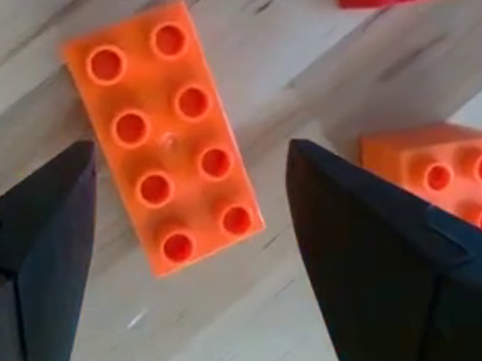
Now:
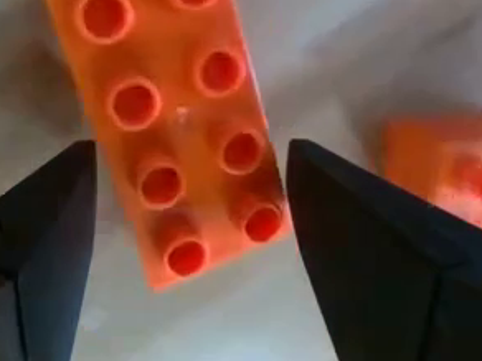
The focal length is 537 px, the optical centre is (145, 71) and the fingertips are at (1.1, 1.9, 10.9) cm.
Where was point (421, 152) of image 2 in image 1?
[388, 157]
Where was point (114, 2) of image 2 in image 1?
[113, 55]
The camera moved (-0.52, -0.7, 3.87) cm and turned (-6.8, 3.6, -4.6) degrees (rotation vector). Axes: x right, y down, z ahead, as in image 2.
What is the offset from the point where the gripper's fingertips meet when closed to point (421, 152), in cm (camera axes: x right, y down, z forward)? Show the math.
Match in image 1: (388, 157)
Lens distortion: small
With the camera's turn undone = (388, 157) rotated by (6.8, -3.6, 4.6) degrees = (341, 108)
Disparity in x = 341 - 421 = -80 px
Pixels from centre = 341 - 145 = 196 px
Depth = (focal length * move right - pixels from centre * move ahead) / disparity = (537 * (-0.52) - 196 * 3.87) / (-80) = (-279.24 - 758.52) / (-80) = -1037.76 / (-80) = 13.0 cm
Right of the camera = (x - centre x) * depth / focal length = (421 - 145) * 13.0 / 537 = 6.7 cm
Down from the camera = (y - centre y) * depth / focal length = (152 - 71) * 13.0 / 537 = 2.0 cm
From the fingertips = (right, down, depth) - fingertips = (6.7, 2.0, 13.0) - (1.1, 1.9, 10.9) = (5.6, 0.1, 2.1) cm
Between the fingers? no
